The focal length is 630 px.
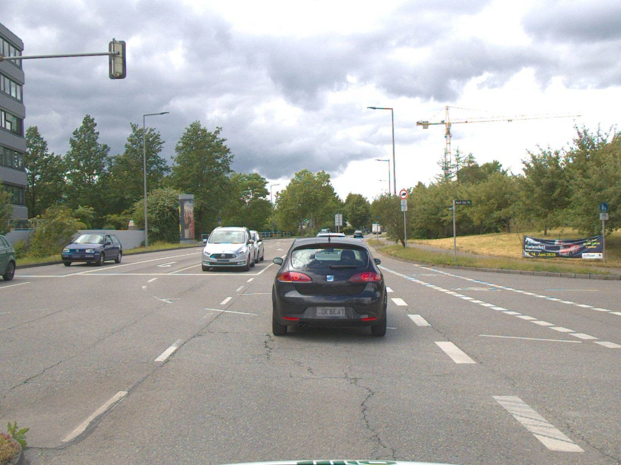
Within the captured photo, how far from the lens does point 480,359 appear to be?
779cm

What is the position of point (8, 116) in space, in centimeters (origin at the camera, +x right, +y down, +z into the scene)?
(-2913, -1065, 6057)

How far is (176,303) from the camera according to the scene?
1396cm

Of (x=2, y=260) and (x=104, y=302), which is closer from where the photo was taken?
(x=104, y=302)

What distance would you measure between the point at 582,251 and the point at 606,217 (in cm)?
180

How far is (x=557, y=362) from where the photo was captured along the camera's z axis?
7.61 meters

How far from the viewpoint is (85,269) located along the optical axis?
26.2 meters

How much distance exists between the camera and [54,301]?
14461mm

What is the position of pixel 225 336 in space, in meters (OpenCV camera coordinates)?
(-1.30, 1.51, 9.61)

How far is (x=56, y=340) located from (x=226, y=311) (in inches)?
150

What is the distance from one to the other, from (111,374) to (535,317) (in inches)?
306

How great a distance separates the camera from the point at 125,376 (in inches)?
269

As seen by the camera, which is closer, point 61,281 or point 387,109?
point 61,281

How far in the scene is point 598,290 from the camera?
57.8 ft

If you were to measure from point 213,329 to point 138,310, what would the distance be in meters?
3.38

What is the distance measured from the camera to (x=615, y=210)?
2818 cm

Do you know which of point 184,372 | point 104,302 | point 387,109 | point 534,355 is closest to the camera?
point 184,372

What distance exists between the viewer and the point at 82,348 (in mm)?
8653

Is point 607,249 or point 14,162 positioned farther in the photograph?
point 14,162

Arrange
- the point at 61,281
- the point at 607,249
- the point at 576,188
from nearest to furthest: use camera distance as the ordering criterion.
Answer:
the point at 61,281
the point at 576,188
the point at 607,249

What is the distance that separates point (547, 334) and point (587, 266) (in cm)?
1585

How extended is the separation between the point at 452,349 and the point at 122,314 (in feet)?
22.0

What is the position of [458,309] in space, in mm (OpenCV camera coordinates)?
(3044, 1519, 12923)
